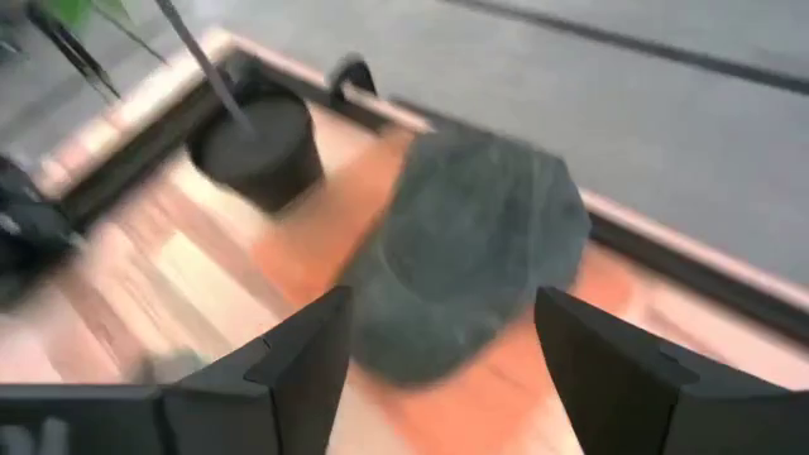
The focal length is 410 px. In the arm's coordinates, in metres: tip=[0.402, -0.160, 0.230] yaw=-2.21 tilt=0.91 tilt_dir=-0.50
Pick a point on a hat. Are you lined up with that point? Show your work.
Hat: pixel (480, 254)
Spot straight below the gripper: (473, 414)
Offset right in the image ≈ 0.015 m
Offset up in the image ≈ 0.094 m
Image right, in the arm's axes = (cos(yaw), sin(yaw)) = (cos(-2.21), sin(-2.21)) = (-0.597, -0.803)
Image up, in the arm's axes = (-sin(yaw), cos(yaw)) = (0.803, -0.597)
Move = offset right · image right + offset up · image up = 0.015 · (-0.597, -0.803) + 0.094 · (0.803, -0.597) = (0.067, -0.068) m
Goal = tip + move = (0.402, -0.160) + (0.067, -0.068) = (0.469, -0.228) m
Length of the move = √(0.067² + (-0.068)²) = 0.095 m
Lined up (within 0.02 m)? 0.095 ≥ 0.02, so no
